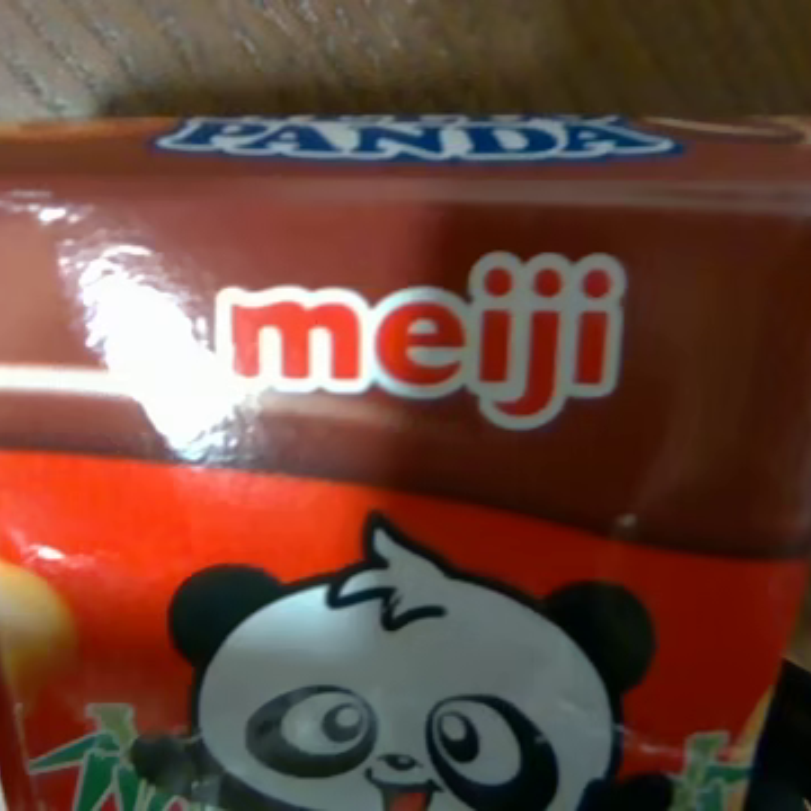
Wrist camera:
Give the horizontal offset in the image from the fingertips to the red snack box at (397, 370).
0.2 inches right.
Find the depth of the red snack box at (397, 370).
2.1 inches.
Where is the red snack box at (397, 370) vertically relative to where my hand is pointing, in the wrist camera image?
2.0 inches up.
